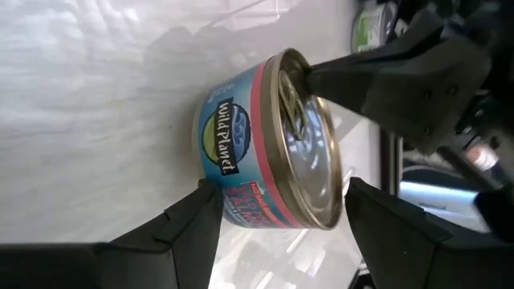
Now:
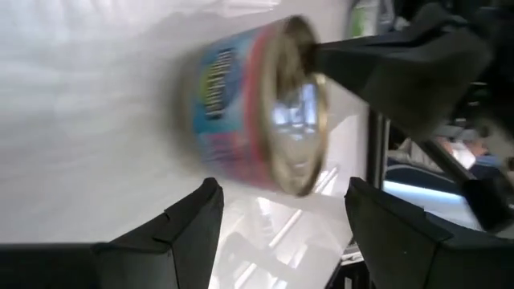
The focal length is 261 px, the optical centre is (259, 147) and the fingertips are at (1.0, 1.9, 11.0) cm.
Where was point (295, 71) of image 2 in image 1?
[295, 101]
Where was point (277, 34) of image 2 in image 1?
[274, 73]
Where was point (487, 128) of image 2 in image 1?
[495, 139]
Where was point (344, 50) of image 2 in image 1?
[336, 71]
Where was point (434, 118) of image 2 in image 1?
[440, 129]
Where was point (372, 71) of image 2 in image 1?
[368, 89]
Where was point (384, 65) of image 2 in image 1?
[379, 82]
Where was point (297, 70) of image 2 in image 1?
[296, 99]
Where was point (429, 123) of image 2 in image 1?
[435, 134]
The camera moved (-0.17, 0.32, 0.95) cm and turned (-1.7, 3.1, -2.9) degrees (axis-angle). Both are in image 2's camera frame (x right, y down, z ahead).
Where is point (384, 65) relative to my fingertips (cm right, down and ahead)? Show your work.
Same point in image 1: (379, 82)
Lens distortion: small, but there's too little parallax to triangulate reliably
Depth by eye ~ 14.1 cm
Right of the camera = (x - centre x) * depth / focal length = (384 - 259) * 14.1 / 261 = 6.8 cm
Down from the camera = (y - centre y) * depth / focal length = (65 - 147) * 14.1 / 261 = -4.4 cm
From the fingertips = (right, down, depth) - fingertips = (6.8, -4.4, 14.1) - (1.0, 1.9, 11.0) = (5.8, -6.3, 3.1) cm
Between the fingers? no
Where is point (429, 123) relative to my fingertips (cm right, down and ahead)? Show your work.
Same point in image 1: (435, 134)
Lens distortion: small
Without the rotation = (435, 134) rotated by (1.7, -3.1, 2.9) degrees = (416, 135)
Disparity in x = 416 - 429 = -13 px
Pixels from centre = 416 - 259 = 157 px
Depth = (focal length * move right - pixels from centre * move ahead) / disparity = (261 * (-0.17) - 157 * 0.95) / (-13) = (-44.37 - 149.15) / (-13) = -193.52 / (-13) = 14.9 cm
Right of the camera ~ 9.9 cm
Down from the camera ~ -1.4 cm
From the fingertips = (right, down, depth) - fingertips = (9.9, -1.4, 14.9) - (1.0, 1.9, 11.0) = (8.9, -3.3, 3.9) cm
Between the fingers? no
